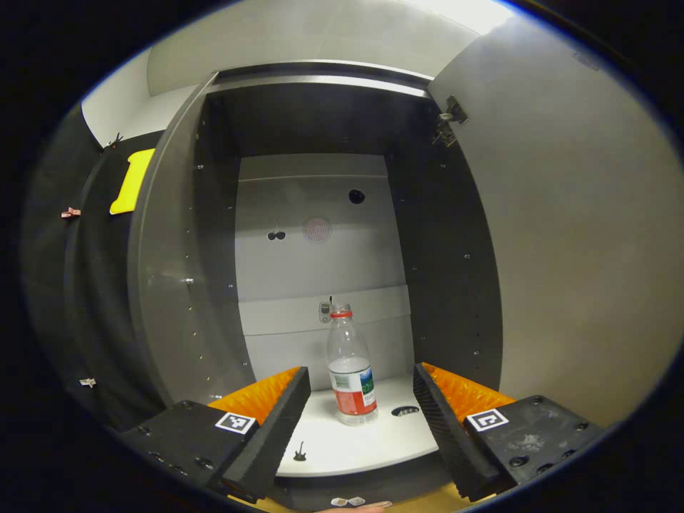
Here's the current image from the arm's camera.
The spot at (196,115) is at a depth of 19 cm.
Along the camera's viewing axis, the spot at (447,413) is 7 cm out.
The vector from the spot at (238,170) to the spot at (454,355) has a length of 63 cm.
